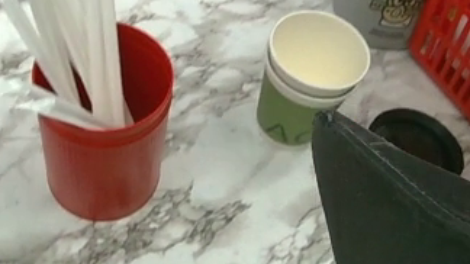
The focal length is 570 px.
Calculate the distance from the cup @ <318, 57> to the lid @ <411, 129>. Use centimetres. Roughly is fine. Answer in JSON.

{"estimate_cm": 15}

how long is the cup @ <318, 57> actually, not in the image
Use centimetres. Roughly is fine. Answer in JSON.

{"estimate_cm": 13}

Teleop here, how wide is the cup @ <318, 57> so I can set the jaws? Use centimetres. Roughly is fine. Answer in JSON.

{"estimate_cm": 8}

